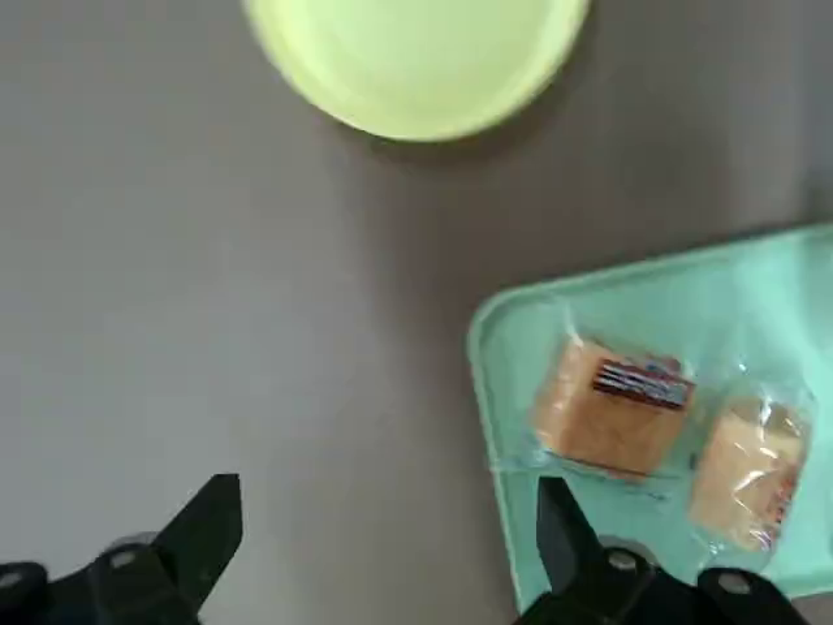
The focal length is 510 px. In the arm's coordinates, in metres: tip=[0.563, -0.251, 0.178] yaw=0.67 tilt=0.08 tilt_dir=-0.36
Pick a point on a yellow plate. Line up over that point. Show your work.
Yellow plate: at (417, 59)
Where the gripper would land: (399, 344)
Error right in the image ~ 0.013 m
Error up in the image ~ 0.172 m
Image right, in the arm's axes = (cos(yaw), sin(yaw)) = (cos(0.67), sin(0.67)) = (0.784, 0.621)
Image up, in the arm's axes = (-sin(yaw), cos(yaw)) = (-0.621, 0.784)
Move = error right * image right + error up * image up = 0.013 * (0.784, 0.621) + 0.172 * (-0.621, 0.784) = (-0.097, 0.143) m
Goal = tip + move = (0.563, -0.251) + (-0.097, 0.143) = (0.466, -0.108) m
Distance to move = sqrt((-0.097)**2 + 0.143**2) = 0.173 m
Lined up before the move (within 0.02 m)? 0.173 >= 0.02, so no
